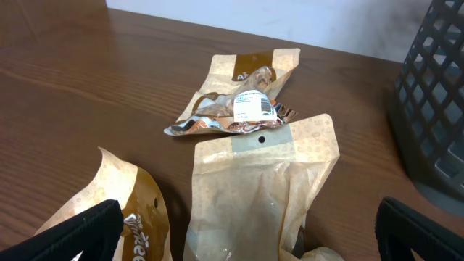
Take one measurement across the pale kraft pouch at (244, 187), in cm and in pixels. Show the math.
True span: about 12.2 cm
Edges: (192, 187), (320, 187)
Span in pixels = 320 - 192 = 128 px
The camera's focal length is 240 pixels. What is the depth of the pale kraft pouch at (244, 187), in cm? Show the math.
Distance from the camera = focal length * true span / span in pixels = 240 * 12.2 / 128 = 22.9 cm
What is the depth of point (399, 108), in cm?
31.9
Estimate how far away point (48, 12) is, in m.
0.50
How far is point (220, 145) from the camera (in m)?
0.28
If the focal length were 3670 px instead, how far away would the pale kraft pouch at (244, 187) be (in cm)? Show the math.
Distance from the camera = focal length * true span / span in pixels = 3670 * 12.2 / 128 = 349.8 cm
